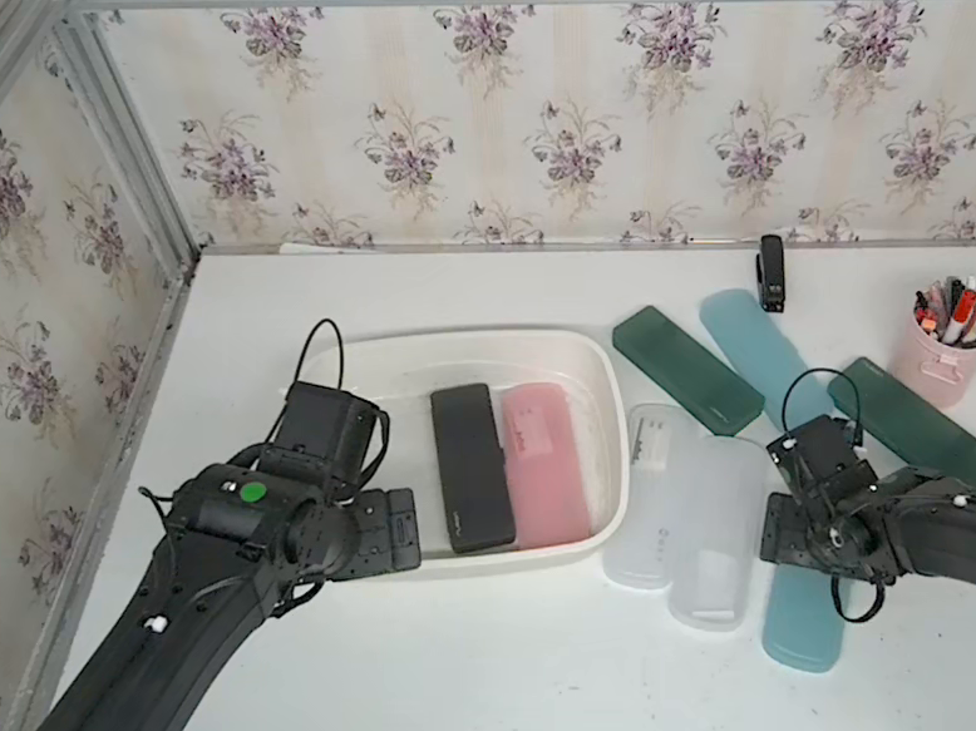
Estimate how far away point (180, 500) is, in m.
0.54
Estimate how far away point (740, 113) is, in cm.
113.2
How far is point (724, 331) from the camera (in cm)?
115.0
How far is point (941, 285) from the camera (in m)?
1.03
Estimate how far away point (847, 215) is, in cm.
124.9
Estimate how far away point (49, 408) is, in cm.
97.3
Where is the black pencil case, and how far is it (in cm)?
(477, 500), 96.4 cm
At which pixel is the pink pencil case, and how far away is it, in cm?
(547, 482), 100.4 cm
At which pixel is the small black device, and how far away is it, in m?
(772, 266), 1.169 m
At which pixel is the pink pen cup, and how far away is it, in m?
(952, 324), 1.016 m
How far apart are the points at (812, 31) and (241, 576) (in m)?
0.85
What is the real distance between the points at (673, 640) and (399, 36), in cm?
71.6
